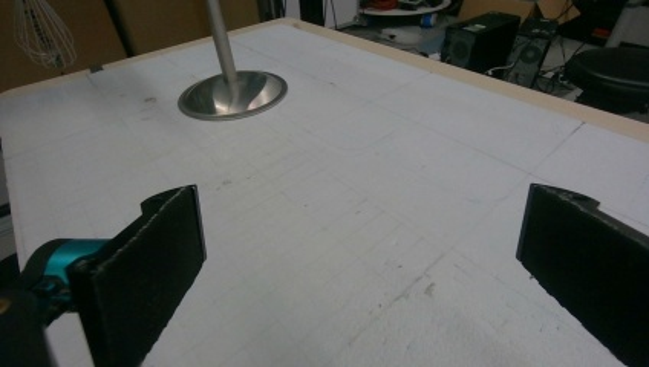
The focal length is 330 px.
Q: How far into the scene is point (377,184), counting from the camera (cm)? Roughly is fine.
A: 30 centimetres.
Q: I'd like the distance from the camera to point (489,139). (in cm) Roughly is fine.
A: 34 centimetres.
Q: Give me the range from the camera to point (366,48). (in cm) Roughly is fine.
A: 57 centimetres.
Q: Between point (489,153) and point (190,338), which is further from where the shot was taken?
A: Point (489,153).
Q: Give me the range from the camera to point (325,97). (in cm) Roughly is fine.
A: 44 centimetres.
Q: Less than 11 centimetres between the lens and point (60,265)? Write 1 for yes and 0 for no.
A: 1
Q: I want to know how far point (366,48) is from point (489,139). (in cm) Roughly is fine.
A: 31 centimetres.
